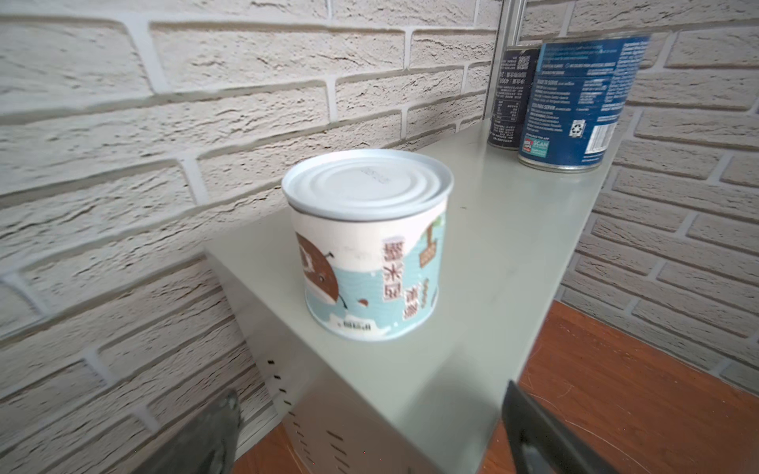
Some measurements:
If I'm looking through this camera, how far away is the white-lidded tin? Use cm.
10.5
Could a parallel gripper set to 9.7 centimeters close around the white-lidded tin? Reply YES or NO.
YES.
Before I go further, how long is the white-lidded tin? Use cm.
9.5
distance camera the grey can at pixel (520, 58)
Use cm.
31.2
